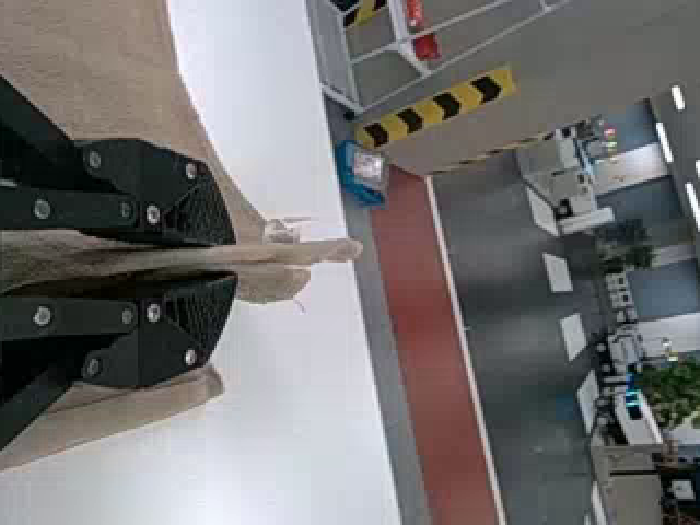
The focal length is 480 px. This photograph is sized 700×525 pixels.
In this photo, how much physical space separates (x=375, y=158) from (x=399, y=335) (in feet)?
2.91

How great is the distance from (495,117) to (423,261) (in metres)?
0.97

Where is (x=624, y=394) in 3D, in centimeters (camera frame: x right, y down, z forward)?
(383.1, 185.4, 626.9)

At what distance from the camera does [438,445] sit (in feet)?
8.16

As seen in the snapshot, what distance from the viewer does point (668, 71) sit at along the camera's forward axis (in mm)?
2050

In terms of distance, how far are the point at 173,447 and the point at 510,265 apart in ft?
15.30

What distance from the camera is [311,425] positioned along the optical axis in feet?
1.31

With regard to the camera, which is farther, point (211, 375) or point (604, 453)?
point (604, 453)

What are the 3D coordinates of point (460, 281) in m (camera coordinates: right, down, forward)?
(0.790, 0.133, 3.332)

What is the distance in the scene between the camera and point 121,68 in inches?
12.25

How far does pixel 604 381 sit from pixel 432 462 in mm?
6933

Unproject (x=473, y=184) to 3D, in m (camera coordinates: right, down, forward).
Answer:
(1.135, -0.712, 4.265)

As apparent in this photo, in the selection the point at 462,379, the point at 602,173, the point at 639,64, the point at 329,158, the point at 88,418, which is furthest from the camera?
the point at 602,173

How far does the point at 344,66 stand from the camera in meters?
2.29

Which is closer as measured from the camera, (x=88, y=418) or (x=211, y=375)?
(x=88, y=418)

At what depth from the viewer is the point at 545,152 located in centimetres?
692.5

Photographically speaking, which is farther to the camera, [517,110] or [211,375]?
[517,110]

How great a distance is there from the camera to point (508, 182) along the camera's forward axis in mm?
5598

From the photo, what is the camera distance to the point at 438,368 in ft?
8.80

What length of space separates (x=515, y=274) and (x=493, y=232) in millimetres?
590

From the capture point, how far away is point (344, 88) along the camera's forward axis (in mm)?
2249

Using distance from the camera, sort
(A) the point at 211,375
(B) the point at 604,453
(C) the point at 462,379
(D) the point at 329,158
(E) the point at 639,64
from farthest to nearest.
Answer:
(B) the point at 604,453 > (C) the point at 462,379 > (E) the point at 639,64 > (D) the point at 329,158 > (A) the point at 211,375

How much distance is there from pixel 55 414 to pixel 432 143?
2.39 m
